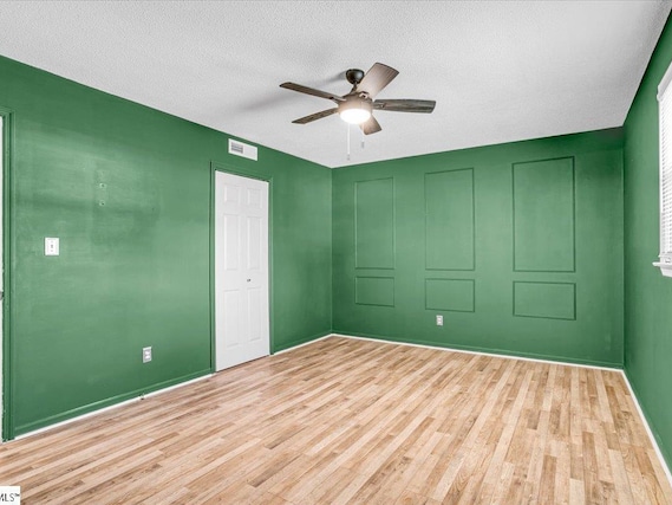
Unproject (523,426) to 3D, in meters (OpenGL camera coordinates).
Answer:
(1.39, -1.28, -2.80)

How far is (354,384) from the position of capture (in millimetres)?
3768

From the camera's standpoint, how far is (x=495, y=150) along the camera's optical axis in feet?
15.8

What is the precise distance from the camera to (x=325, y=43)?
2.47m

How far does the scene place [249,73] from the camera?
2902 millimetres

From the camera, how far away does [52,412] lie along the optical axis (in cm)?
287

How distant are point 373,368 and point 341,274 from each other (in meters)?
2.01

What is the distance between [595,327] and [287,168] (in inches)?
165

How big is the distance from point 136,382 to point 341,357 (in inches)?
90.8

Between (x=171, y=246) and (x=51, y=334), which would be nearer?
(x=51, y=334)

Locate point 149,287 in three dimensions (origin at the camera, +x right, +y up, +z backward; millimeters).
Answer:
(-1726, -327, -3545)

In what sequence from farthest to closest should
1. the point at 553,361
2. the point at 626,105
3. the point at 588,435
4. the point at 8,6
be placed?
the point at 553,361, the point at 626,105, the point at 588,435, the point at 8,6

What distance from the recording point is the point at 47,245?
9.41ft

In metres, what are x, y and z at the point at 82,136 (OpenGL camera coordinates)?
(-2.04, 0.93, -3.09)

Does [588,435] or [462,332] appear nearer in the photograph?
[588,435]

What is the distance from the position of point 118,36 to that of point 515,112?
3380 millimetres

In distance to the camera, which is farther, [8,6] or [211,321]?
[211,321]

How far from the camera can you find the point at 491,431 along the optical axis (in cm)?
274

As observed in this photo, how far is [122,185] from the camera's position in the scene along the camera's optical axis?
11.0ft

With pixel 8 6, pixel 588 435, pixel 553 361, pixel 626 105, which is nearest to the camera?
pixel 8 6

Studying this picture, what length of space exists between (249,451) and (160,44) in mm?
2725

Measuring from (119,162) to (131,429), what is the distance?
2185 millimetres

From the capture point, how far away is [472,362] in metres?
4.51
